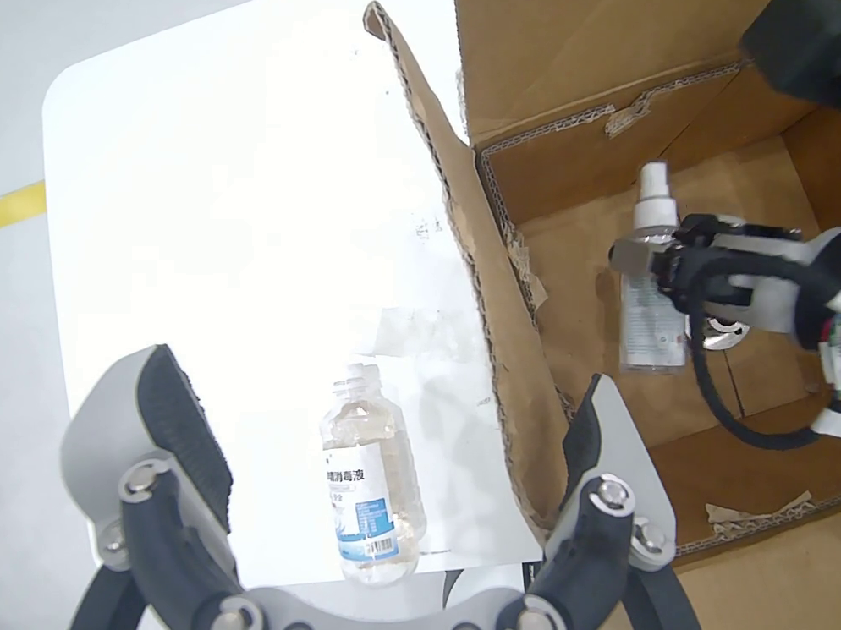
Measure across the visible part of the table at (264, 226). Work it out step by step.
Real size ≈ 58.8 cm
Opposite edges: (229, 9), (323, 581)
Size in the image = √((323 - 229)² + (581 - 9)²) = 580 px
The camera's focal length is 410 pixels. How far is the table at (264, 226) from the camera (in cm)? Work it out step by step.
Depth = focal length · real size / size in the image = 410 · 58.8 / 580 = 41.6 cm
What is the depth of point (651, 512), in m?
0.081
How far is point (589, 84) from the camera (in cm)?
19.8
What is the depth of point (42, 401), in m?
1.111
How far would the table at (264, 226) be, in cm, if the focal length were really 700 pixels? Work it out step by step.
Depth = focal length · real size / size in the image = 700 · 58.8 / 580 = 71.0 cm
